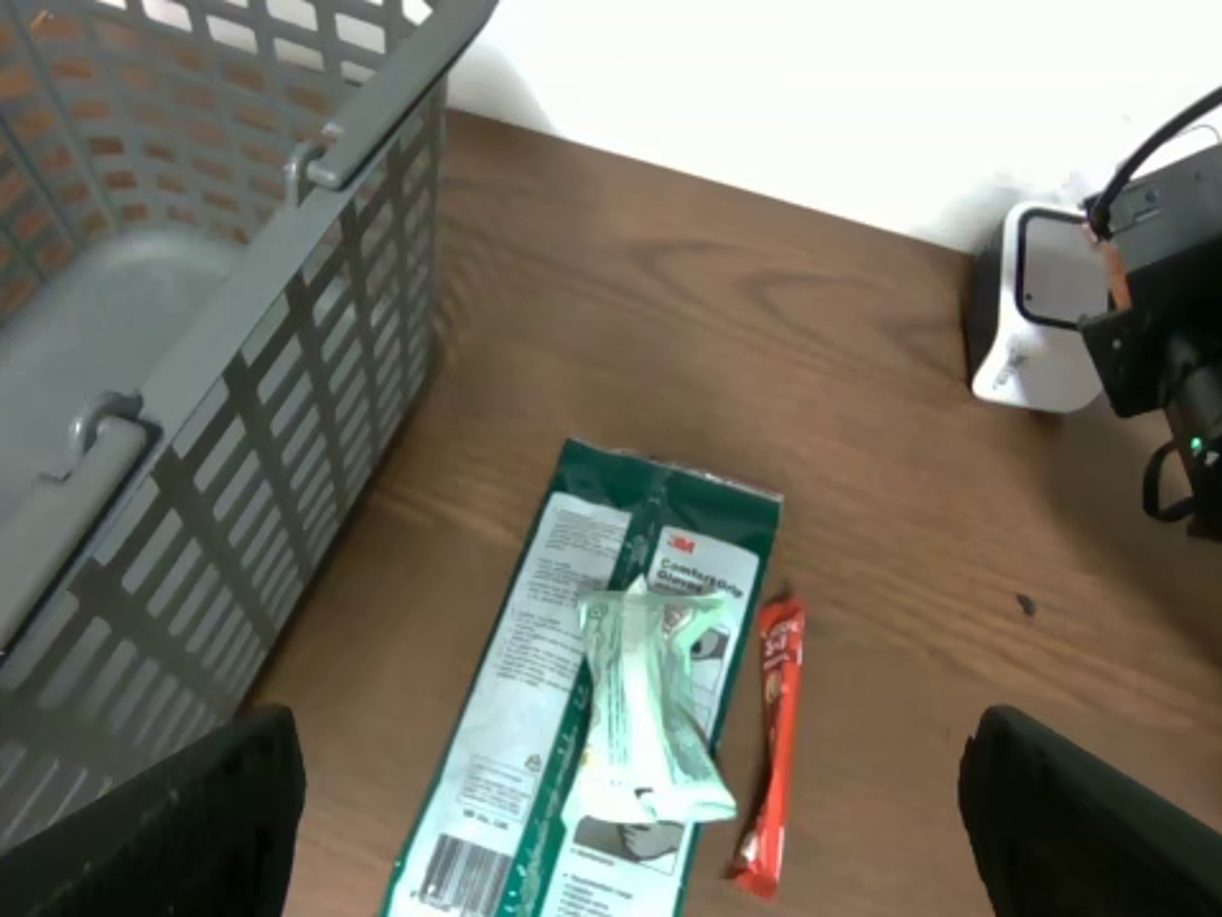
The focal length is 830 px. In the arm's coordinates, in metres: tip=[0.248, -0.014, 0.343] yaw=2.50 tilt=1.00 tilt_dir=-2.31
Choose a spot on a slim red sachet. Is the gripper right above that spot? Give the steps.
Slim red sachet: pixel (759, 854)
Spot straight below the gripper: (509, 903)
Error right in the image ≈ 0.119 m
Error up in the image ≈ 0.021 m
Image right, in the arm's axes = (cos(yaw), sin(yaw)) = (cos(2.50), sin(2.50)) = (-0.801, 0.598)
Image up, in the arm's axes = (-sin(yaw), cos(yaw)) = (-0.598, -0.801)
Move = error right × image right + error up × image up = 0.119 × (-0.801, 0.598) + 0.021 × (-0.598, -0.801) = (-0.108, 0.054) m
Goal = tip + move = (0.248, -0.014) + (-0.108, 0.054) = (0.140, 0.040) m
Distance to move = √((-0.108)² + 0.054²) = 0.121 m
Lined up (within 0.02 m)? 0.121 ≥ 0.02, so no
